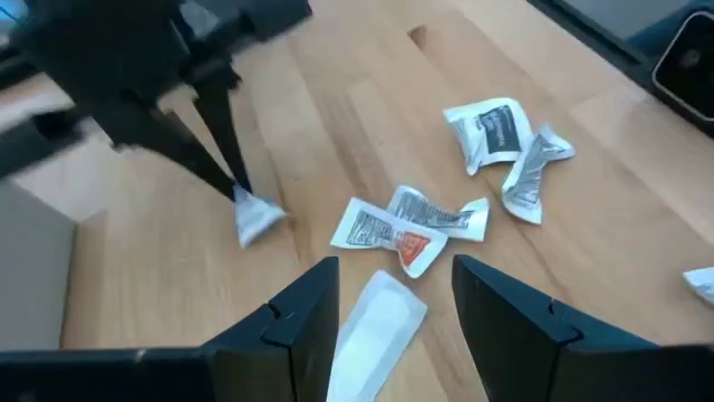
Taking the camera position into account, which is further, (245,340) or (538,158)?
(538,158)

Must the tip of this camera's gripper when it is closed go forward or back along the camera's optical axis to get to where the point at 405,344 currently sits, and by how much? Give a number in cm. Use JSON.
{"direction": "forward", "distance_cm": 6.7}

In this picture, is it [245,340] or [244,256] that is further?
[244,256]

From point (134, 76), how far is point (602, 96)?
26.2 cm

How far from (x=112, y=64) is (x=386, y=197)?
6.10 inches

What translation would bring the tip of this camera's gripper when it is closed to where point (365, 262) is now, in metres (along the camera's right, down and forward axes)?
(-0.007, 0.014, 0.097)

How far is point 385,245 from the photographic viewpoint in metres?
0.205

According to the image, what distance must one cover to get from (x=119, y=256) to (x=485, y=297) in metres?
0.271

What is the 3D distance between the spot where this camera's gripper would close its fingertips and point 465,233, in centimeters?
8.9

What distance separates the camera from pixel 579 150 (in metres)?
0.205

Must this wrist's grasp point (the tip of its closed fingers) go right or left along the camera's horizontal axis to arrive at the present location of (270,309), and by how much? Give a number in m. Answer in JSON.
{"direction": "left", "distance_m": 0.028}

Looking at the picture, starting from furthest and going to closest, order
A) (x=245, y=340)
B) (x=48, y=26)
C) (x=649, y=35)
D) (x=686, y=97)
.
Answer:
(x=649, y=35) > (x=686, y=97) > (x=48, y=26) > (x=245, y=340)

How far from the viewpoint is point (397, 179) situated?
0.753 feet

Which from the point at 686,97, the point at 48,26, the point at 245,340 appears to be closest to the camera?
the point at 245,340

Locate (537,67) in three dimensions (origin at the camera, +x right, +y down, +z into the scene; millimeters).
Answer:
(121, -94, 245)

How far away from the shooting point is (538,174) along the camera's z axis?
0.641 feet

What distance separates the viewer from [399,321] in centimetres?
18.2

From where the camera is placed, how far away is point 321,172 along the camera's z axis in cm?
24.9

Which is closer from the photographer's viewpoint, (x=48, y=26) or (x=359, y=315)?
(x=48, y=26)

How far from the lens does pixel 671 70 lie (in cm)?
19.0

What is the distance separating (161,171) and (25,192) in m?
0.087

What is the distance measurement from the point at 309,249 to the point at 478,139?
0.401 ft

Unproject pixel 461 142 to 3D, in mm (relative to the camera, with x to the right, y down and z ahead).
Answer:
(63, -38, 223)

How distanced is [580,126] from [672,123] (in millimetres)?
45

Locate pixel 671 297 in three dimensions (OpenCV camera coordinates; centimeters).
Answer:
(13.7, 4.1, 15.8)

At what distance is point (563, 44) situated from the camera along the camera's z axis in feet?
0.818

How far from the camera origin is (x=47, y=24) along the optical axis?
0.139 metres
